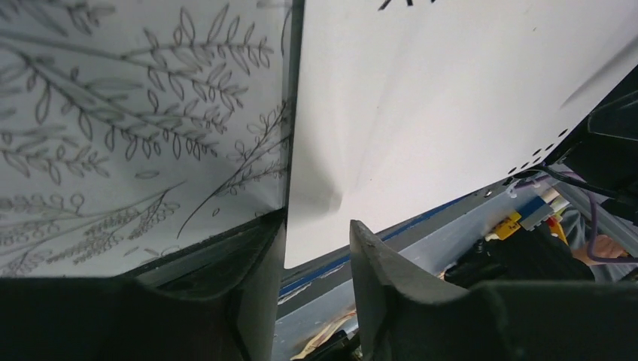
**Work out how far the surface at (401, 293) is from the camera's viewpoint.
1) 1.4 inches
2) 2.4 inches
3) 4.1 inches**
2) 2.4 inches

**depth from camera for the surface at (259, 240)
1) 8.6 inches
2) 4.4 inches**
2) 4.4 inches

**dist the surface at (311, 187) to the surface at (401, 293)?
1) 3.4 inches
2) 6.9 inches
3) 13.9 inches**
1) 3.4 inches

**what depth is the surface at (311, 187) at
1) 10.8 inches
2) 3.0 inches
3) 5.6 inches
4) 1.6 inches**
3) 5.6 inches

